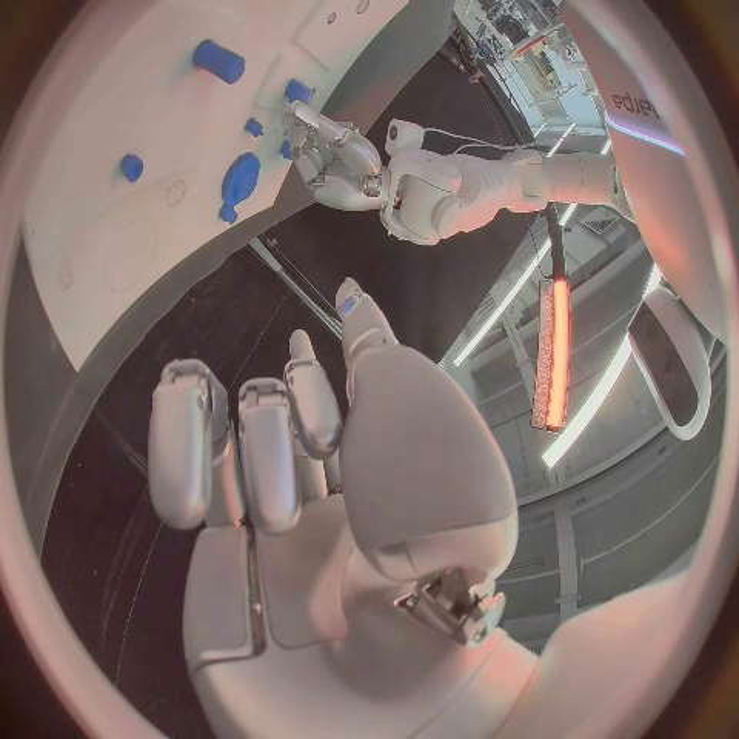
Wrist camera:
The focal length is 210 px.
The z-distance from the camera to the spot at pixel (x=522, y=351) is 84 inches.
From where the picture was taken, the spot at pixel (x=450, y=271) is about 47 inches away.
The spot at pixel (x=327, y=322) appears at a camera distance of 39 inches.
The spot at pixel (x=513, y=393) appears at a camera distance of 94 inches.
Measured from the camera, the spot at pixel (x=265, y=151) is 8 inches away.
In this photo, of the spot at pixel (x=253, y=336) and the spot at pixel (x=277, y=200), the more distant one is the spot at pixel (x=253, y=336).
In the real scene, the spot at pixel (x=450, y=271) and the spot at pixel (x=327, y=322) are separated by 32 inches, point to point.
